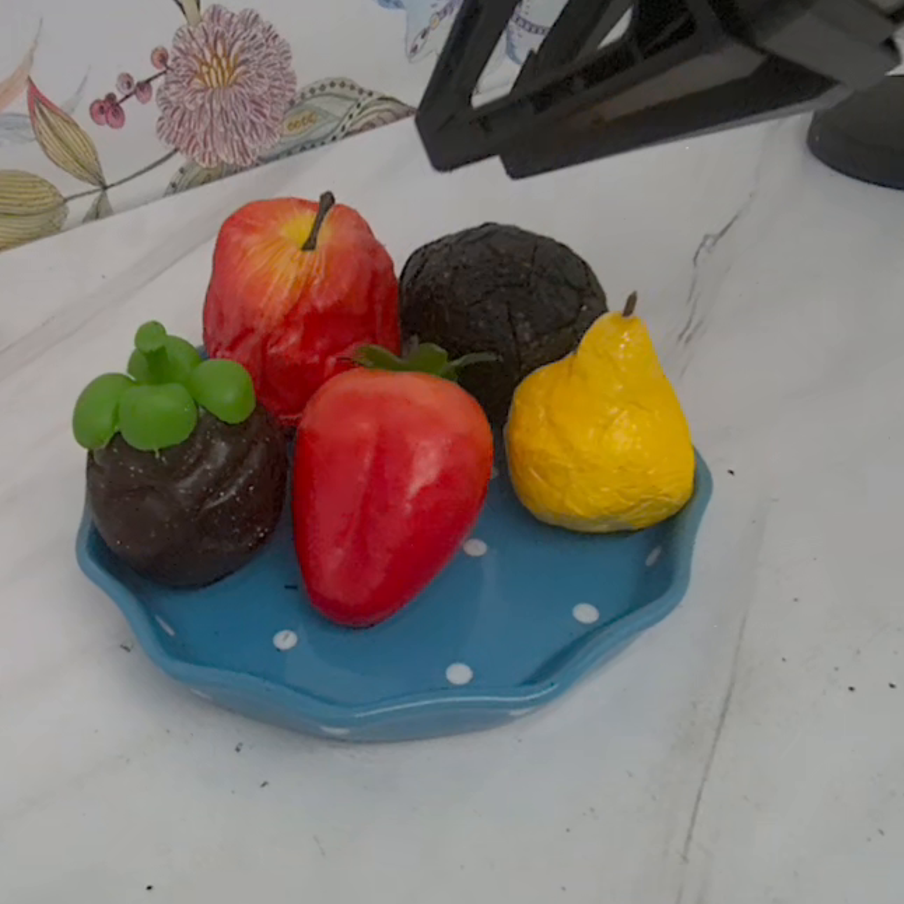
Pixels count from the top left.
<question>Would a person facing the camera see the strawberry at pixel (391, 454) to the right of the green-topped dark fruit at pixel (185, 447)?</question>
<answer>no</answer>
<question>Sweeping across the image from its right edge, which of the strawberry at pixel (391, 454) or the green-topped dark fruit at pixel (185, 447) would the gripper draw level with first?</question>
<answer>the strawberry</answer>
